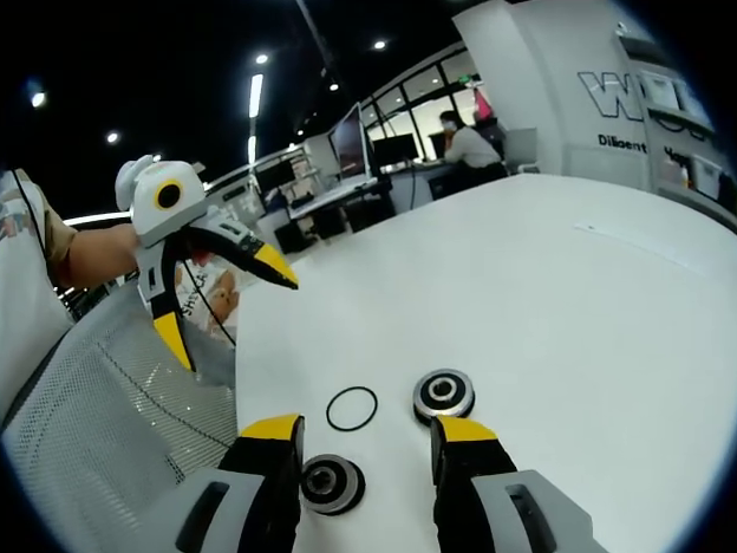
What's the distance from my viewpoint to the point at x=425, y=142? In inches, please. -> 125.9 inches
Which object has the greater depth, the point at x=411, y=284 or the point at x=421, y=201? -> The point at x=421, y=201
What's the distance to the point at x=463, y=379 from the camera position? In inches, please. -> 5.9 inches
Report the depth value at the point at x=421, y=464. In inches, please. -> 4.8 inches
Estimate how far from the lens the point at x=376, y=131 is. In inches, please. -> 147.8 inches
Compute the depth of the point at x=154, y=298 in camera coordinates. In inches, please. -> 5.8 inches
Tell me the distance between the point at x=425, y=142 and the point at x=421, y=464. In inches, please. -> 149.4 inches
